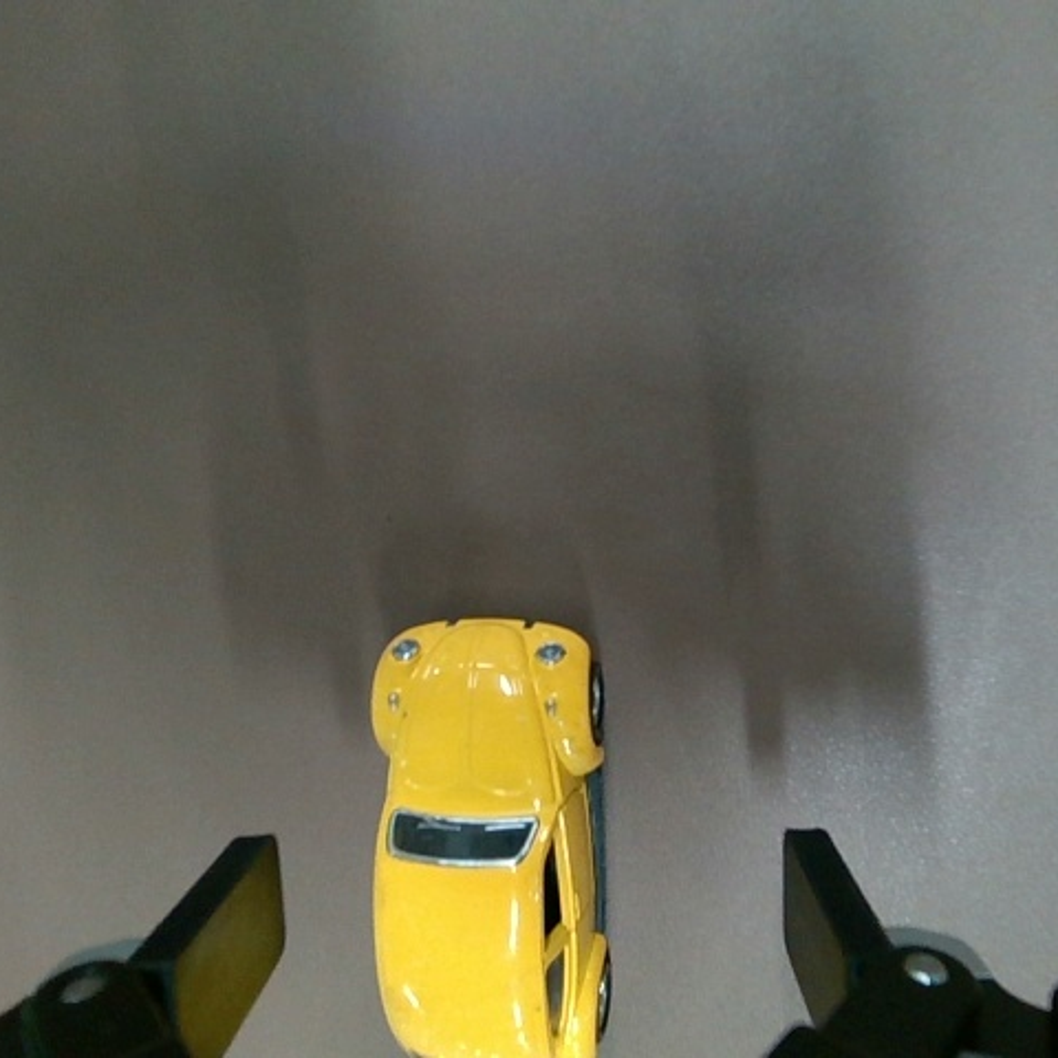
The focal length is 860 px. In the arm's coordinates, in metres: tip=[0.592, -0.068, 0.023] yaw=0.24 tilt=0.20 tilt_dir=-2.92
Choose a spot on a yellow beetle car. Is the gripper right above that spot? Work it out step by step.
Yellow beetle car: pixel (483, 851)
Spot straight below the gripper: (535, 842)
Offset right in the image ≈ -0.006 m
Offset up in the image ≈ 0.005 m
Image right, in the arm's axes = (cos(yaw), sin(yaw)) = (cos(0.24), sin(0.24)) = (0.971, 0.238)
Image up, in the arm's axes = (-sin(yaw), cos(yaw)) = (-0.238, 0.971)
Move = offset right × image right + offset up × image up = -0.006 × (0.971, 0.238) + 0.005 × (-0.238, 0.971) = (-0.007, 0.003) m
New position = tip + move = (0.592, -0.068) + (-0.007, 0.003) = (0.585, -0.065) m
Distance to move = √((-0.007)² + 0.003²) = 0.008 m
Lined up (within 0.02 m)? 0.008 < 0.02, so yes
